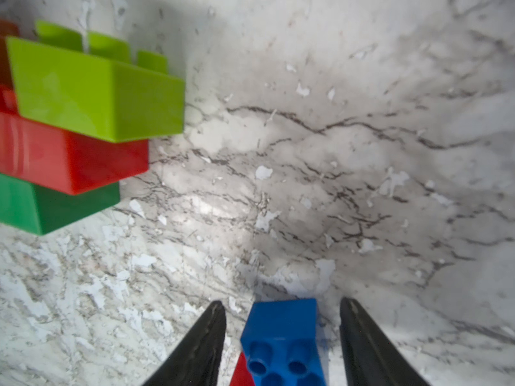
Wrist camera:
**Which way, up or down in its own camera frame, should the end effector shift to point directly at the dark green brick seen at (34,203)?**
Up

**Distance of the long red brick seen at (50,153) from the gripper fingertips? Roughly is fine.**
4 in

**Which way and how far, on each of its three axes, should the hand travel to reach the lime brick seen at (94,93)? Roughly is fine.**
Left 2 in, up 3 in, back 0 in

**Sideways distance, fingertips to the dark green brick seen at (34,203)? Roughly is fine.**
Left 3 in

